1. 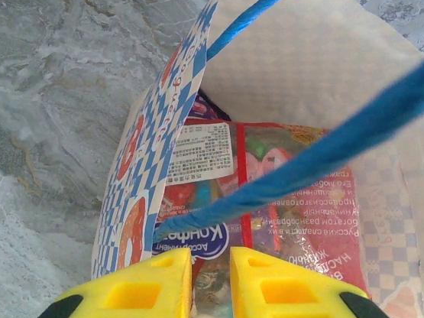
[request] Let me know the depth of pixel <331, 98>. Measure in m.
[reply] 0.298 meters
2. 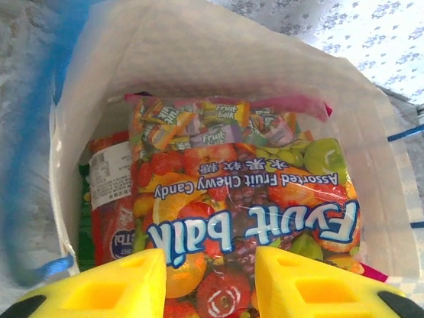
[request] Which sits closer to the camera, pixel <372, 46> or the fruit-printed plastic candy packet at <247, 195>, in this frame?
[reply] the fruit-printed plastic candy packet at <247, 195>
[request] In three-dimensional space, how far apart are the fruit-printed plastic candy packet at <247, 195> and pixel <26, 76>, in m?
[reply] 0.335 meters
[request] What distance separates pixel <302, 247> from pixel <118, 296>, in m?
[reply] 0.199 meters
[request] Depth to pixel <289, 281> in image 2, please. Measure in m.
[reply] 0.069 meters
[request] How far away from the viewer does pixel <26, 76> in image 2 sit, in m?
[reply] 0.378 meters
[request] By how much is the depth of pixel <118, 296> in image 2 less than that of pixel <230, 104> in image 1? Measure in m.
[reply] 0.308 meters
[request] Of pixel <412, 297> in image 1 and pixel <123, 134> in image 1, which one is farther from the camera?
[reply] pixel <123, 134> in image 1
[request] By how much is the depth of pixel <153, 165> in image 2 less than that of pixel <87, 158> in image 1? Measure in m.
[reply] 0.100 meters
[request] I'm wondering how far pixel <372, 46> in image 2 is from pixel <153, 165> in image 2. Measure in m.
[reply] 0.615 meters
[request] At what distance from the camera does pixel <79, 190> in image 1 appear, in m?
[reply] 0.335 meters
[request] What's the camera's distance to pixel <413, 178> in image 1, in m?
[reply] 0.253 meters
